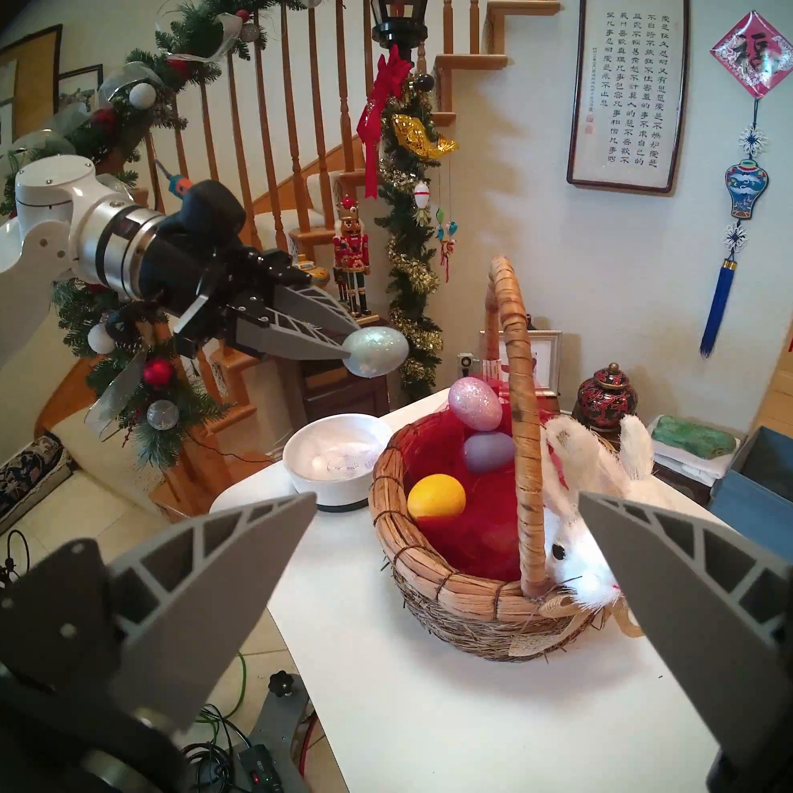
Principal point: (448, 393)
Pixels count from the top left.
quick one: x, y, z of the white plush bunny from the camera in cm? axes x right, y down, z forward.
(7.1, 9.4, 20.6)
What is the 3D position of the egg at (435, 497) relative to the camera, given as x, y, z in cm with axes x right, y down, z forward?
(-0.9, 7.6, 28.5)
